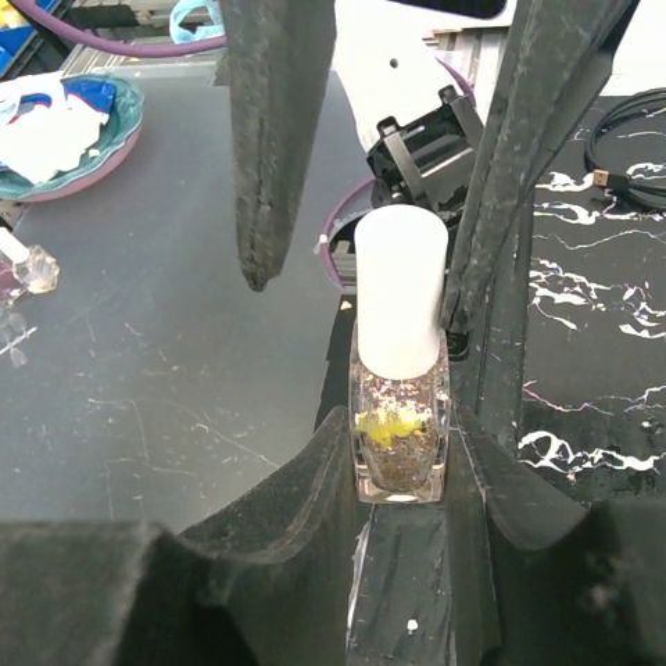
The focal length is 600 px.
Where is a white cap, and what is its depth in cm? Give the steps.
Location: (400, 236)
Opposite edges: (357, 292), (440, 292)
Size in the image = 440 - 357 = 83 px
True size: about 1.4 cm
Distance = focal length * true size / size in the image = 600 * 1.4 / 83 = 10.1 cm
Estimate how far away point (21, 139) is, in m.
0.601
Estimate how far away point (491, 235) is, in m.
0.101
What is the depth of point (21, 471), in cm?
47.0
